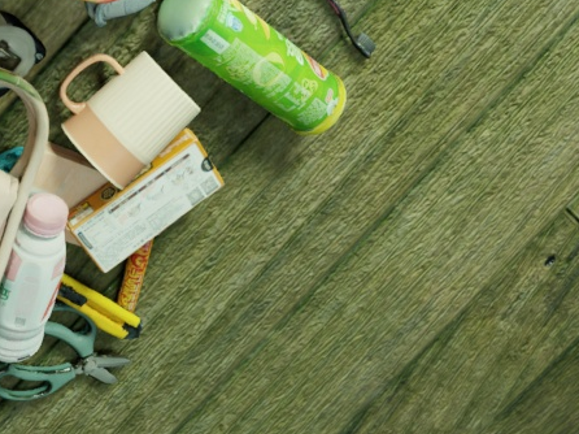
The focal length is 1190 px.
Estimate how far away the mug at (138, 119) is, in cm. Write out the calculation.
Opposite edges: (76, 65), (162, 151)
Actual size ≈ 11.3 cm
Size in the image = √((162 - 76)² + (151 - 65)²) = 122 px
Depth = focal length × actual size / size in the image = 1190 × 11.3 / 122 = 110.2 cm
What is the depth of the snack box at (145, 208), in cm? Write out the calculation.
Opposite edges: (69, 240), (202, 145)
Actual size ≈ 16.2 cm
Size in the image = √((202 - 69)² + (240 - 145)²) = 163 px
Depth = focal length × actual size / size in the image = 1190 × 16.2 / 163 = 118.3 cm
